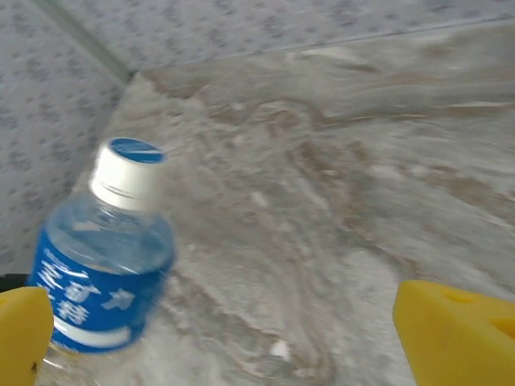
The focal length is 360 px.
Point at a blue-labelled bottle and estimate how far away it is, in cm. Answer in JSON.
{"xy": [104, 253], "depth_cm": 14.9}
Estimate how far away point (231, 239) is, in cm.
46.6
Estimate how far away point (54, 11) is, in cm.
73.6
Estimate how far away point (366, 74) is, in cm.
47.6
